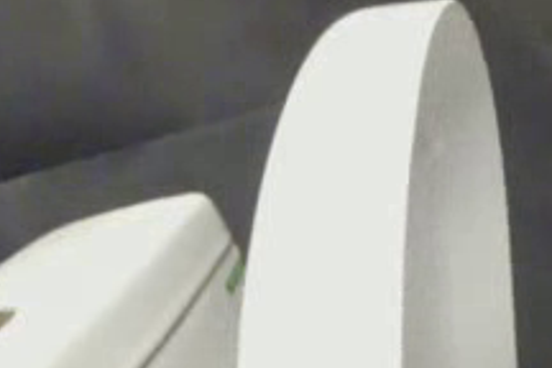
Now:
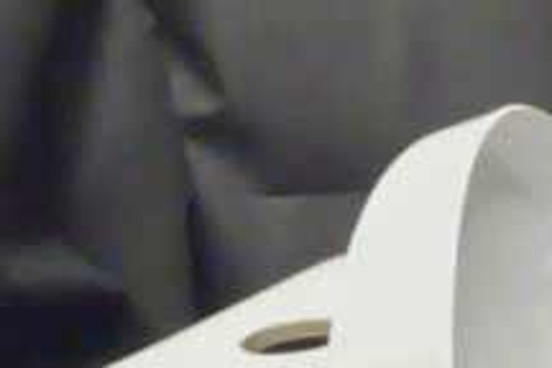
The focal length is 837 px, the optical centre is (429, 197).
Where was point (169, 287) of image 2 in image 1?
out of view
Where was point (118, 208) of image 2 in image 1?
out of view
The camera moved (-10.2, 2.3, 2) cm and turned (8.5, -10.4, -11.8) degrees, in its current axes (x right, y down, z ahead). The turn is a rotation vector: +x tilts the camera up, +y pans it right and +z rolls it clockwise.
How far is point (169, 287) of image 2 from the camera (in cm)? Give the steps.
In image 1: out of view, so can't triangulate
Depth ≈ 56.0 cm
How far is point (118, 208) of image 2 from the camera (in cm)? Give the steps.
In image 1: out of view, so can't triangulate
Depth ≈ 52.3 cm
